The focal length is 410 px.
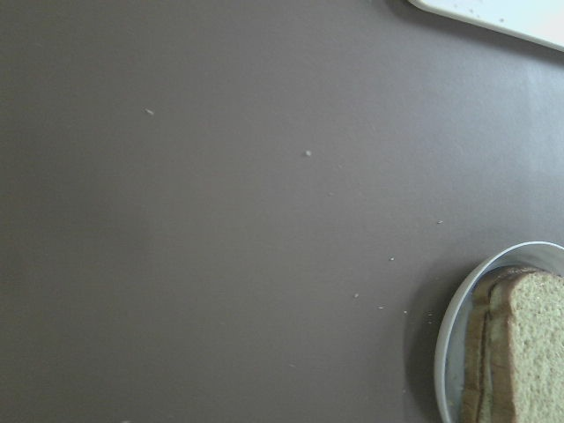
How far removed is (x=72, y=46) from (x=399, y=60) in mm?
242

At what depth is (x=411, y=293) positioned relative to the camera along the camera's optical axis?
334 millimetres

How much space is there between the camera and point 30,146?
0.241 metres

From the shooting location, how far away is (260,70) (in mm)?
294

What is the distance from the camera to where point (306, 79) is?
1.006 ft

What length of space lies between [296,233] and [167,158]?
4.11 inches

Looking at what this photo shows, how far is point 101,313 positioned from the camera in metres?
0.252

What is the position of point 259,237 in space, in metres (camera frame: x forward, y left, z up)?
(0.290, 0.016, -0.017)

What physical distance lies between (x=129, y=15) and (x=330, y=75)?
0.479 ft

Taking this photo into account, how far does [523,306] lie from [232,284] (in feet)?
0.737

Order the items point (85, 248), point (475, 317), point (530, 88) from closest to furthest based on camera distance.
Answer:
1. point (85, 248)
2. point (475, 317)
3. point (530, 88)

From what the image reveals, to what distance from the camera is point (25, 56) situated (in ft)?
0.793

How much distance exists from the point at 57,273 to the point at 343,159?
0.210 meters

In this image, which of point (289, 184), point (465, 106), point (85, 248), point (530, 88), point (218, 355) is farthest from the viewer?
point (530, 88)

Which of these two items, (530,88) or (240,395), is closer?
(240,395)

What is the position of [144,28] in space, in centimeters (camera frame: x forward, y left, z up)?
(26.6, 8.9, 12.1)

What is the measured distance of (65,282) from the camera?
0.246 metres

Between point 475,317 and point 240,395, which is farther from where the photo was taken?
point 475,317

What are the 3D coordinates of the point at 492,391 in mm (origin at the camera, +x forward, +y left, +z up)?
(315, -162, -137)

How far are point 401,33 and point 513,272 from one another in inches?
8.66

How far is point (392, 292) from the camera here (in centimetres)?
32.8

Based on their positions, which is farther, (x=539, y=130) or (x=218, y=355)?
(x=539, y=130)

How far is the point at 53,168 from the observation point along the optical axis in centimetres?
24.5
